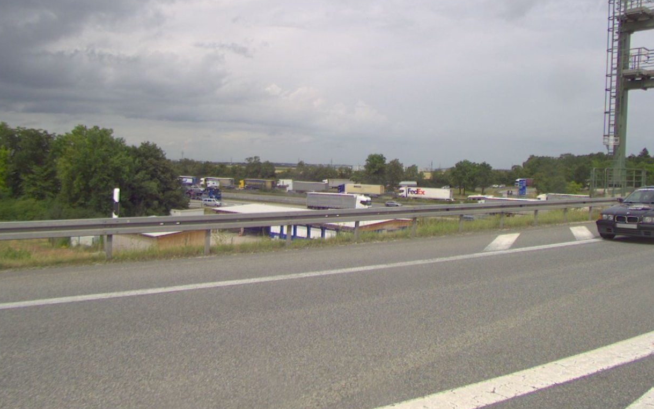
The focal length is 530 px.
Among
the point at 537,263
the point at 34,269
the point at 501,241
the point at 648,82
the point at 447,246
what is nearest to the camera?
the point at 34,269

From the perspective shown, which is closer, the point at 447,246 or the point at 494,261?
the point at 494,261

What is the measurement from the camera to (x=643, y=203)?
44.6ft

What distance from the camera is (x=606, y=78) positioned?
2706cm

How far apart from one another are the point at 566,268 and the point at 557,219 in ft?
37.4

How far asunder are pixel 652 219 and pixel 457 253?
5.54 meters

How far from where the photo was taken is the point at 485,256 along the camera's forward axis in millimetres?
10264

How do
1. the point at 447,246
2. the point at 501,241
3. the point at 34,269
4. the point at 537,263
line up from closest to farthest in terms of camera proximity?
the point at 34,269, the point at 537,263, the point at 447,246, the point at 501,241

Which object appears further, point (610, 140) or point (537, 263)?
point (610, 140)

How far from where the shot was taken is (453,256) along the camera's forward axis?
33.6 feet

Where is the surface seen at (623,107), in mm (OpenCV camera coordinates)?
(14662, -4654, 27151)

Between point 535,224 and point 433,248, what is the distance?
7861 millimetres

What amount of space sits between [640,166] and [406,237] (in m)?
19.7

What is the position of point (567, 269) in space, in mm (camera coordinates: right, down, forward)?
(3835, 990, 8832)

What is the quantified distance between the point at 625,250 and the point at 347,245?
18.5 feet

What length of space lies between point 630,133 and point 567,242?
19229mm

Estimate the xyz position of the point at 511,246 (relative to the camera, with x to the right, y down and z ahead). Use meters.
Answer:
(3.96, 0.85, 11.84)

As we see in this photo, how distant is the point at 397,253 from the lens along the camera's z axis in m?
10.7

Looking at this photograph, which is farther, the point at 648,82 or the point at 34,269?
the point at 648,82

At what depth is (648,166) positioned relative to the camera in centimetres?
2879

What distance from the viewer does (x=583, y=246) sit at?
1188 cm

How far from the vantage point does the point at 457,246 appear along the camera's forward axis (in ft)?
38.5

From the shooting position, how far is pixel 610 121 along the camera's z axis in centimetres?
2754
